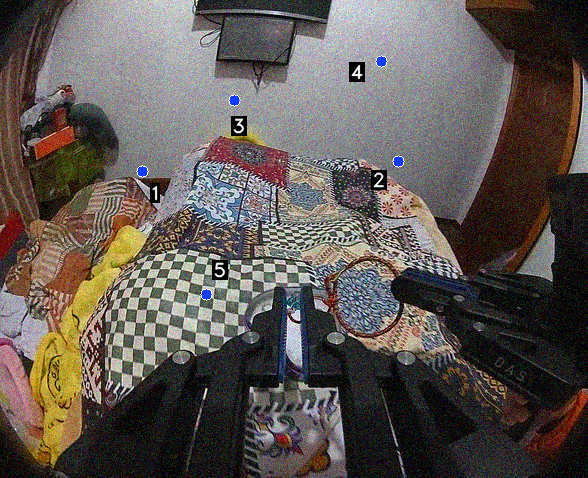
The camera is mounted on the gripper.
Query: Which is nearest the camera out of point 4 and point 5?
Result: Point 5
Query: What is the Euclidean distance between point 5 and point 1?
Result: 149.0 cm
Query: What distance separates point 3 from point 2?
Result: 120.2 cm
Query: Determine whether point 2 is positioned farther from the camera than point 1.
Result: Yes
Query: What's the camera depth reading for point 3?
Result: 110.7 cm
